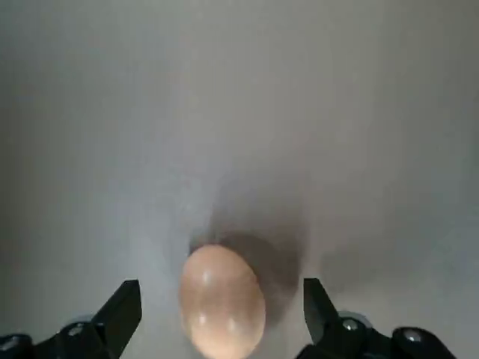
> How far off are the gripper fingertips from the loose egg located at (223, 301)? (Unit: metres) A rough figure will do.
0.02 metres
